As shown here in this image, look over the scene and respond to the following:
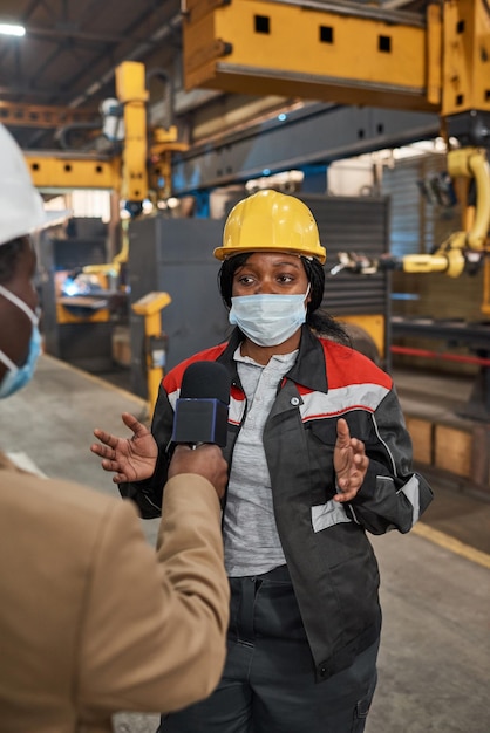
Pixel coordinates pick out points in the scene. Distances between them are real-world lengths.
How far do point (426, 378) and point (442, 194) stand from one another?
3533 mm

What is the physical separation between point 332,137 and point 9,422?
14.0 ft

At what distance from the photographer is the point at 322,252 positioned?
71.9 inches

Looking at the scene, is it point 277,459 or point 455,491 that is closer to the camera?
point 277,459

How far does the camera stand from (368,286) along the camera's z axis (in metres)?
6.20

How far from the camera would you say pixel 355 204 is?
600 cm

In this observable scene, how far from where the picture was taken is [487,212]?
17.0ft

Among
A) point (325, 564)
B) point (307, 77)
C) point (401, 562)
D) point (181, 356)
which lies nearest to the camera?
point (325, 564)

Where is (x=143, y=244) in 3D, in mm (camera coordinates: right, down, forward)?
(-1001, -1209, 6887)

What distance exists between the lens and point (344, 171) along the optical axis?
35.3 ft

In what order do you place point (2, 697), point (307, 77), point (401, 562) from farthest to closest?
point (307, 77), point (401, 562), point (2, 697)

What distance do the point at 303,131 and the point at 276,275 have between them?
19.1ft

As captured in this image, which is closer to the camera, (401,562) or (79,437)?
(401,562)

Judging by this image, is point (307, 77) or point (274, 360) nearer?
point (274, 360)

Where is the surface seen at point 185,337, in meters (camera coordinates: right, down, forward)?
(-0.58, -0.28, 6.86)

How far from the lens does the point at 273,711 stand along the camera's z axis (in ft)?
5.07

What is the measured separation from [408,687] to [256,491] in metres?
1.58

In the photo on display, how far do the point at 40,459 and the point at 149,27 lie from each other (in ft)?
36.5

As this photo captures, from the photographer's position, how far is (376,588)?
65.9 inches

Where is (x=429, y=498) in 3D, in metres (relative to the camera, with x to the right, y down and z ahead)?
(0.46, 0.33, 1.72)

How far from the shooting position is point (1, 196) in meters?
0.93

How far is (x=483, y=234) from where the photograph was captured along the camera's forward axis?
5.22m

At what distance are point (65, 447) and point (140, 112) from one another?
4.83 metres
